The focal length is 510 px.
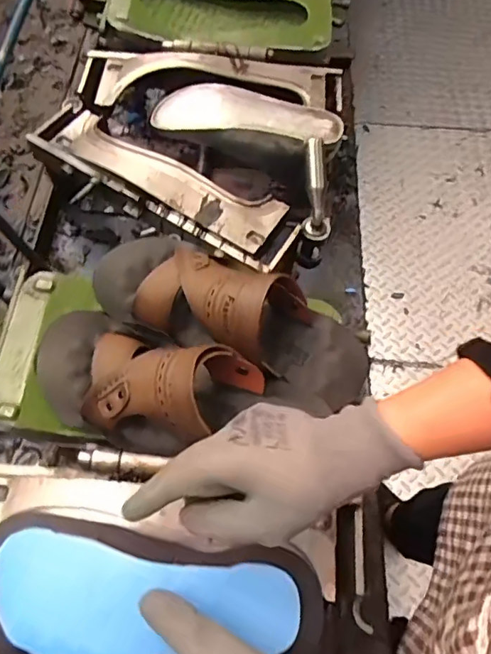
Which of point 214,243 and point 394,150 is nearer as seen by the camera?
point 214,243

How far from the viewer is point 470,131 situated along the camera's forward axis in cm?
189.7

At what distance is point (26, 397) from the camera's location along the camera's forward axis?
0.478 meters

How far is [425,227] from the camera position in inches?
65.12

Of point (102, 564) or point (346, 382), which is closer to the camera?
point (102, 564)

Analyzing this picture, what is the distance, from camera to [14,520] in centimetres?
44.5

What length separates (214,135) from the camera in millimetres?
675

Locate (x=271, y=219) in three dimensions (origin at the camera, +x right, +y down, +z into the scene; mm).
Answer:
(30, -128, 609)

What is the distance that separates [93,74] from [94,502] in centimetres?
60.3

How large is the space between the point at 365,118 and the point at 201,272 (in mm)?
1623

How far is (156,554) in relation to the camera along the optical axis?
417 mm

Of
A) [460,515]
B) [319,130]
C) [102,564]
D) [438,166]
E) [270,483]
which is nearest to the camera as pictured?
[270,483]

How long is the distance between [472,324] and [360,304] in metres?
0.907

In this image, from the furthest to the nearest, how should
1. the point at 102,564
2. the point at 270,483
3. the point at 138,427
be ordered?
1. the point at 138,427
2. the point at 102,564
3. the point at 270,483

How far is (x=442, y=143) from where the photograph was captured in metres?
1.842

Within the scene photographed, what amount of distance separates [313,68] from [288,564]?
663 mm

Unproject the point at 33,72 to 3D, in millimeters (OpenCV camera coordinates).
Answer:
(-449, -541, 1072)

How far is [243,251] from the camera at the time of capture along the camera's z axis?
59.8 cm

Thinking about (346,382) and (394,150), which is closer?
(346,382)

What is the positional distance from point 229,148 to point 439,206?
1.222 meters

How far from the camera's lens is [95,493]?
0.452 m

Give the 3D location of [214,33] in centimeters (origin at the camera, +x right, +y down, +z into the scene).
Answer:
(-5.0, -47.6, 82.1)

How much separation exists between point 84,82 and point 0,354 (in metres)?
0.446
